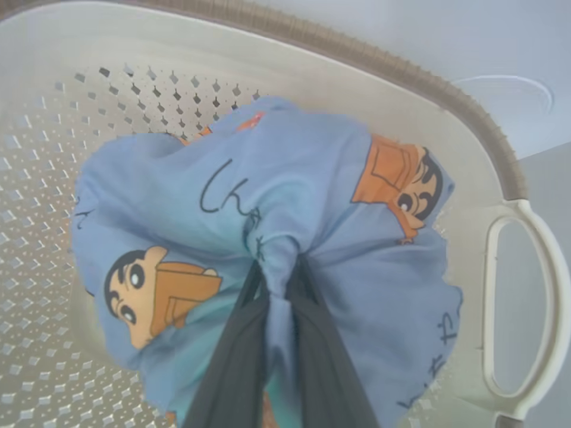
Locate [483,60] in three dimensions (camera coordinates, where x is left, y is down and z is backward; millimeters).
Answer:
(-109, -84, -154)

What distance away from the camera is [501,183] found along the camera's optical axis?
0.16m

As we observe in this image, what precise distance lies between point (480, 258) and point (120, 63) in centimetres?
22.7

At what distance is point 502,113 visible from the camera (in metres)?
0.20

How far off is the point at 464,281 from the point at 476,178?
6.3 centimetres

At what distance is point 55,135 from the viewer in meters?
0.15

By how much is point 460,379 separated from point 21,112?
0.878ft

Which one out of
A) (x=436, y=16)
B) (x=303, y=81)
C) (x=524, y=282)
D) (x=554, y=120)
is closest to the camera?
(x=436, y=16)

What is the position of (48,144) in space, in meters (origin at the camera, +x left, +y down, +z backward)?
(0.125, -0.037, -0.152)

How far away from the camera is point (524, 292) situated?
0.998ft

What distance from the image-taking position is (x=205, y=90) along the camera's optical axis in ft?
0.55

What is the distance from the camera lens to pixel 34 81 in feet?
0.44

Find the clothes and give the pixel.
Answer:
(289, 179)

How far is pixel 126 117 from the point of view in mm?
176

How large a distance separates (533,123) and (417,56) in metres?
0.12

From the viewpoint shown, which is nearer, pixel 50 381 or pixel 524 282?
pixel 50 381

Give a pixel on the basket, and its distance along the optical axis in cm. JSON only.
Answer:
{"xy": [28, 148], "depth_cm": 14.2}

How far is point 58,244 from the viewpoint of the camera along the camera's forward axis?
177 mm

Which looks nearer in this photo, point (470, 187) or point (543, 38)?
point (543, 38)
